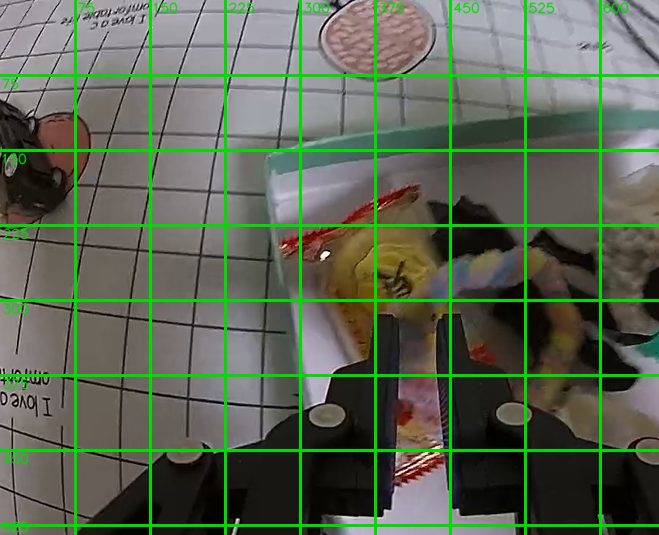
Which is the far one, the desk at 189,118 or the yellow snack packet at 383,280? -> desk
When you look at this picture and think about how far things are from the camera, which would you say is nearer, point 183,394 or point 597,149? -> point 183,394
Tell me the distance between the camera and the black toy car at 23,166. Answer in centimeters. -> 16.1
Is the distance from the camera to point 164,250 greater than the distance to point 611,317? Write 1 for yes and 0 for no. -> 1
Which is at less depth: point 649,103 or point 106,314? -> point 106,314
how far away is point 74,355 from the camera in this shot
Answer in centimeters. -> 16.9
